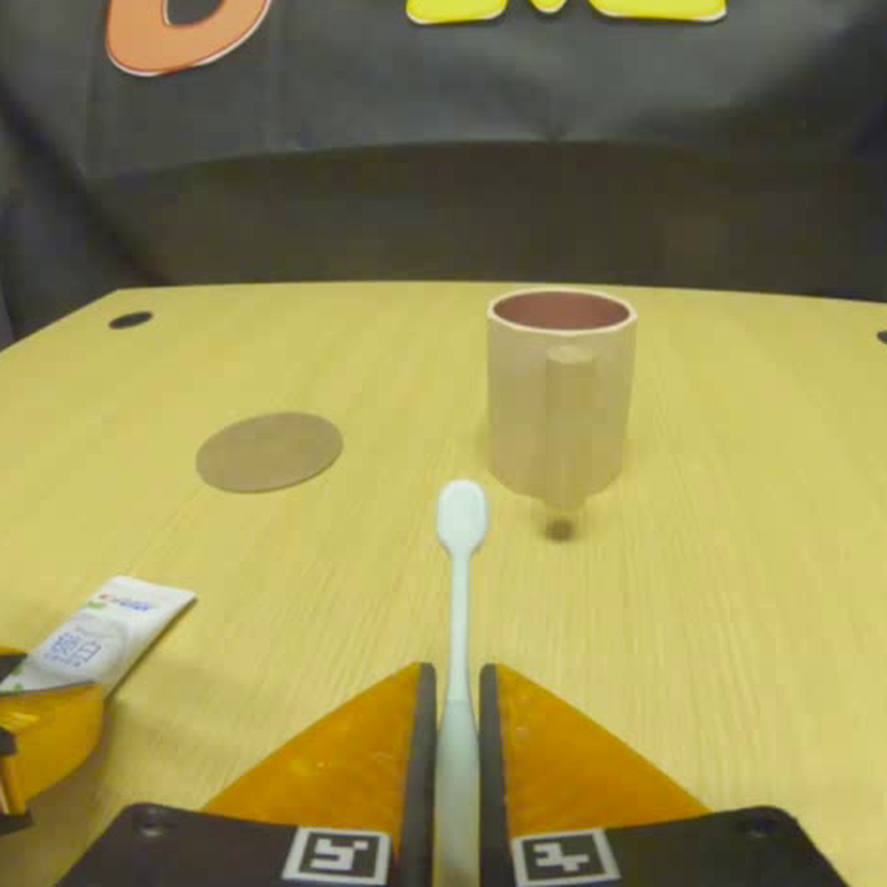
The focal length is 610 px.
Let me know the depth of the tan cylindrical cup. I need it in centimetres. approx. 28.7 centimetres
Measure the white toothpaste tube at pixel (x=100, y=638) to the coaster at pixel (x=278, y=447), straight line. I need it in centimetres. approx. 19.0 centimetres
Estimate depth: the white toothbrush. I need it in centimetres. approx. 20.0 centimetres
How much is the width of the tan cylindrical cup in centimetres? approx. 6.9 centimetres
